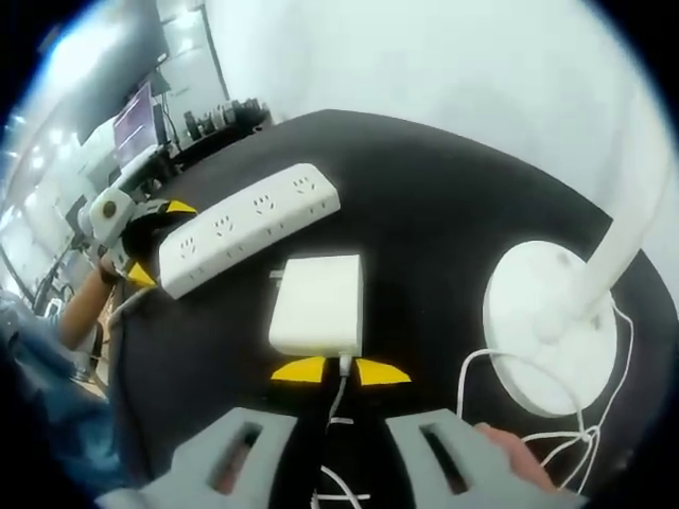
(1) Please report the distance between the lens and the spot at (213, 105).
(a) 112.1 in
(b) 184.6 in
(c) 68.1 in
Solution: (c)
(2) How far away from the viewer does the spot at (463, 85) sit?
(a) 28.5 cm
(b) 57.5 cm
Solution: (a)
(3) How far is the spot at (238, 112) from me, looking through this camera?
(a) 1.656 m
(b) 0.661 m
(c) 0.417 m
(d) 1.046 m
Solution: (d)
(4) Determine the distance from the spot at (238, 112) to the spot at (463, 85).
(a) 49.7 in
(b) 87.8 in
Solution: (a)
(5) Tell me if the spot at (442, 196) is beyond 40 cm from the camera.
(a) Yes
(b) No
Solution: (b)
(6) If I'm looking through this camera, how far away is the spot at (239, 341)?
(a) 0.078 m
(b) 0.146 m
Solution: (b)
